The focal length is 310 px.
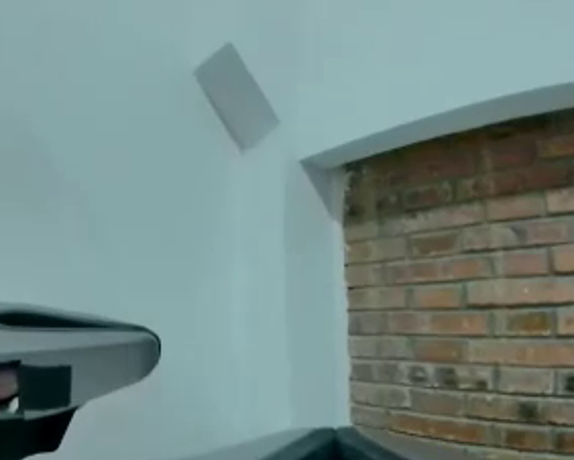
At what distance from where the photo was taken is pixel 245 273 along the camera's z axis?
72.4 centimetres

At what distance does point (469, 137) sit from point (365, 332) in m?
0.52

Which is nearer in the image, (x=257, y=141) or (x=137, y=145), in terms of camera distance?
(x=137, y=145)

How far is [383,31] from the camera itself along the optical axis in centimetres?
62.1

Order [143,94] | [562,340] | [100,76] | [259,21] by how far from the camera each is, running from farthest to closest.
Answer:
[259,21] > [143,94] > [100,76] > [562,340]

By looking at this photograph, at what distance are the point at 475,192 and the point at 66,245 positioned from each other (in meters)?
0.80

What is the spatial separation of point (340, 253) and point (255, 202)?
251mm

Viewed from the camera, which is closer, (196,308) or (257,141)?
(196,308)

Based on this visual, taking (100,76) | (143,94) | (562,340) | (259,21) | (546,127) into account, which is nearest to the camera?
(562,340)

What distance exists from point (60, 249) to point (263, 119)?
1.675ft

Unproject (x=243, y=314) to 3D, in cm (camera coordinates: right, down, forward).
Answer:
(-10.6, 19.7, 70.8)

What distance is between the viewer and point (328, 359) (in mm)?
692

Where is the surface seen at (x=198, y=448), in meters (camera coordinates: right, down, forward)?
(-0.204, 0.459, 0.556)

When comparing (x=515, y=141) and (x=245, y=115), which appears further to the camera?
(x=245, y=115)

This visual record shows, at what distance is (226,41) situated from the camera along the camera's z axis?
66.3 cm

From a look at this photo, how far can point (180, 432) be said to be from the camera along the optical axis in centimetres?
54.2

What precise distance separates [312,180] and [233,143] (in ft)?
0.77

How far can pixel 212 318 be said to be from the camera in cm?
67.3

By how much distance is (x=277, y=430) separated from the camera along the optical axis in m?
0.59

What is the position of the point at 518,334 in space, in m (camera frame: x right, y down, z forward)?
(0.446, 0.194, 0.473)

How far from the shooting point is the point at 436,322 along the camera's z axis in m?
0.59

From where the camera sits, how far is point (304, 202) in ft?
2.41

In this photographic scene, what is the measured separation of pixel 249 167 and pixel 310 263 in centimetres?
28.5
